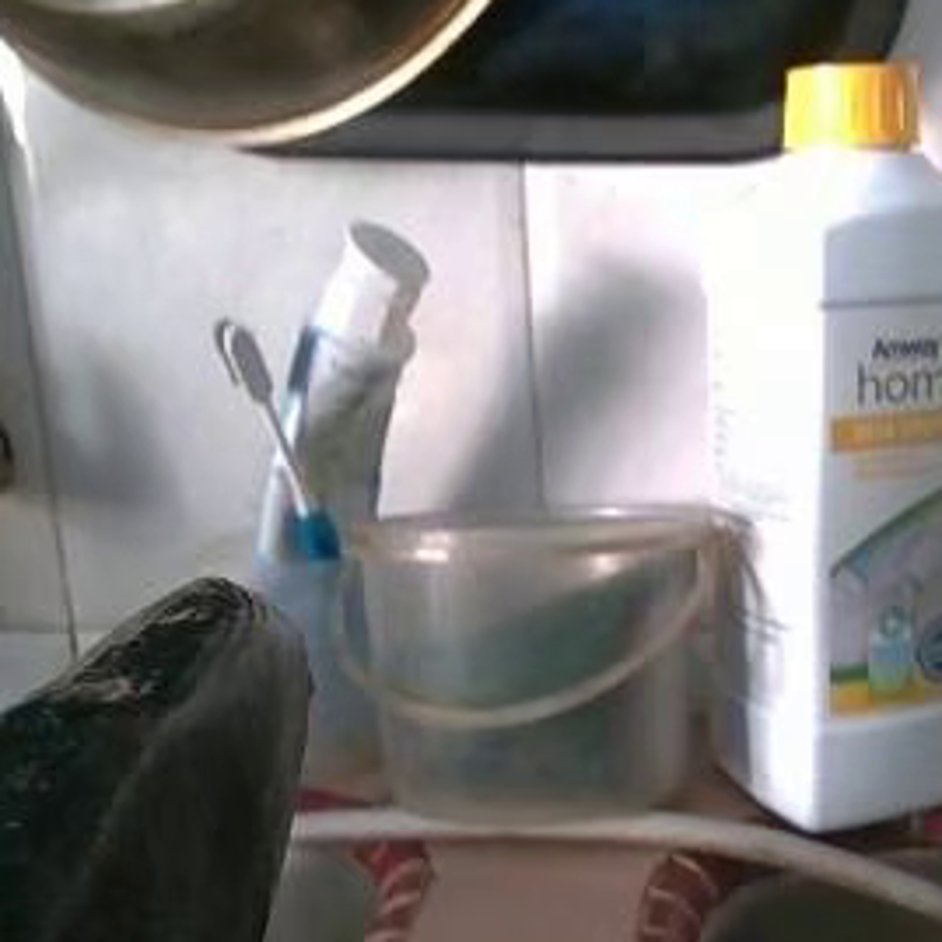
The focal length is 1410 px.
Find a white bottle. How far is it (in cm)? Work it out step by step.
Pixel: (859, 274)
Opposite edges: (857, 64), (857, 824)
Size in pixels = 824 − 64 = 760 px
Actual size ≈ 22.4 cm
Depth = focal length × actual size ÷ size in pixels = 1410 × 22.4 ÷ 760 = 41.6 cm
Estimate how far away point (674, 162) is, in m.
0.48
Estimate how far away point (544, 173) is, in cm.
48.7
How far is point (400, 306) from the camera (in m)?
0.42
